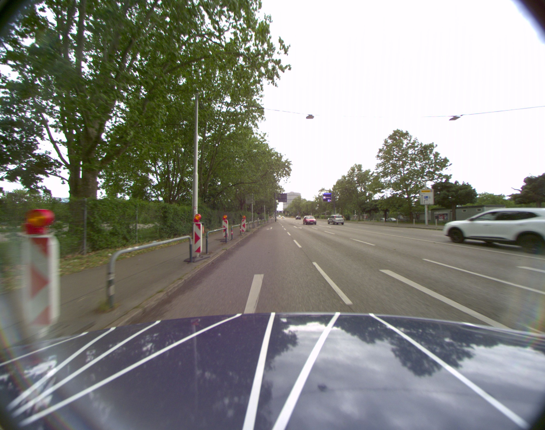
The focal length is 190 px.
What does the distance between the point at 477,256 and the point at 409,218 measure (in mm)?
27667

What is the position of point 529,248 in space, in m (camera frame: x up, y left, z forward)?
(-1.14, -9.12, 6.83)

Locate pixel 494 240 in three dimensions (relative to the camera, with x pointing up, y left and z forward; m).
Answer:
(-0.94, -9.00, 7.81)

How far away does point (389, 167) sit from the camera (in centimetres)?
2829

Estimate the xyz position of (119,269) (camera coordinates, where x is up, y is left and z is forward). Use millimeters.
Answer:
(-1591, 4734, 5874)

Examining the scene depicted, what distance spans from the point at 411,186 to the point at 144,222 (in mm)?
34060

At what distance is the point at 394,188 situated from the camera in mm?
26451

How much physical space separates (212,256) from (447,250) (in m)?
9.66

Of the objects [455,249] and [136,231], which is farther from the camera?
[136,231]

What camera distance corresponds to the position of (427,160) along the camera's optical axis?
26.0 meters

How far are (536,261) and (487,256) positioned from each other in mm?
1046

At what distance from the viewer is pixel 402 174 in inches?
1128

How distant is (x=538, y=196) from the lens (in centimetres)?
1522

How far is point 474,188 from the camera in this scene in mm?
20996

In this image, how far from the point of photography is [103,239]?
7375 millimetres

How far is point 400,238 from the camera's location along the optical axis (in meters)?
12.1

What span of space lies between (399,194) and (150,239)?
101 feet

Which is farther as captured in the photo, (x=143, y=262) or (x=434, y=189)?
(x=434, y=189)

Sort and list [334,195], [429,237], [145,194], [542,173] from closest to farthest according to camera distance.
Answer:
[429,237] < [542,173] < [145,194] < [334,195]

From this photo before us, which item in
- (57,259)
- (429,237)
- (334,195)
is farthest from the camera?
(334,195)

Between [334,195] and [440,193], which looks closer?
[440,193]

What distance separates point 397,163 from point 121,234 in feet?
109

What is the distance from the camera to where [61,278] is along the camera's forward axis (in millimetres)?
5009
